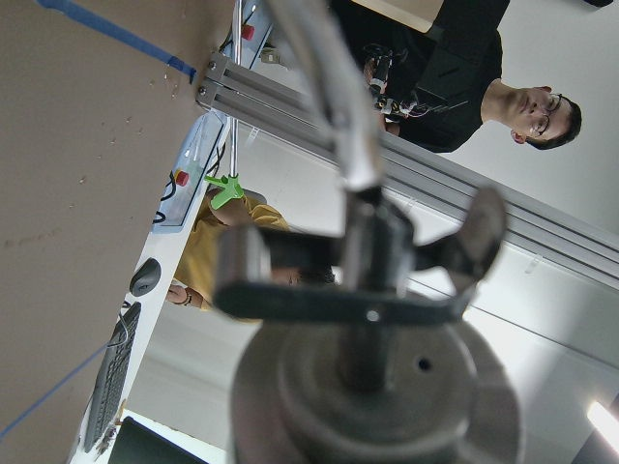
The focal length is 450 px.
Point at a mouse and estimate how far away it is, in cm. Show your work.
Position in the image: (145, 279)
Edges: (132, 294), (159, 263)
Size in pixels = √((159 - 132)² + (294 - 263)²) = 41 px
Real size ≈ 9.6 cm
Distance from the camera = focal length · real size / size in pixels = 450 · 9.6 / 41 = 105.4 cm
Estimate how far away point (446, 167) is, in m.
0.558
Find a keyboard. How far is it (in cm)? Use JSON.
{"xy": [110, 377], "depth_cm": 108.1}
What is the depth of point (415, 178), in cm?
56.1
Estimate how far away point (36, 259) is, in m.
0.370
